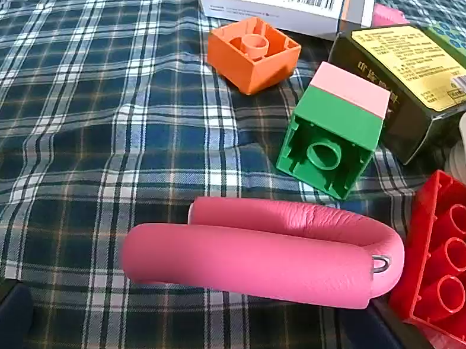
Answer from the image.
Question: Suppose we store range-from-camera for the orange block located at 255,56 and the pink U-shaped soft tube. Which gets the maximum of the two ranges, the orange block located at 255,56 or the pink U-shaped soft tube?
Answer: The orange block.

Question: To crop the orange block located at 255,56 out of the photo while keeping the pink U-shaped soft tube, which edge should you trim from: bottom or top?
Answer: Top.

